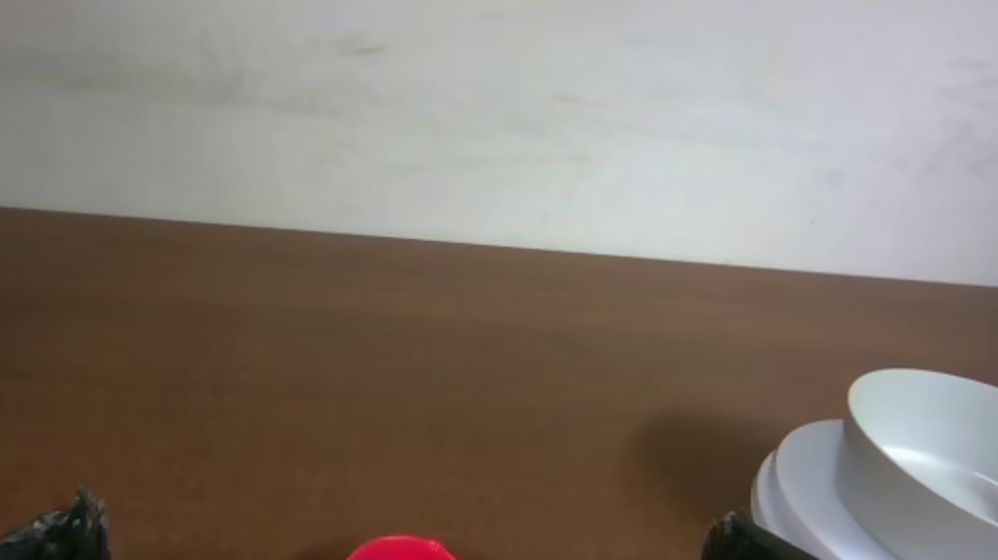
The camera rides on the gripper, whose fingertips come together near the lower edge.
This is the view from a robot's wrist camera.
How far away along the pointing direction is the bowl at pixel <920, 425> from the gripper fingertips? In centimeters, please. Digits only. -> 19.9
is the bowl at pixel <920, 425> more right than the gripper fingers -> Yes
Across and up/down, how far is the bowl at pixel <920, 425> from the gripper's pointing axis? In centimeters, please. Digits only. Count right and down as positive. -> 26.2, 12.0
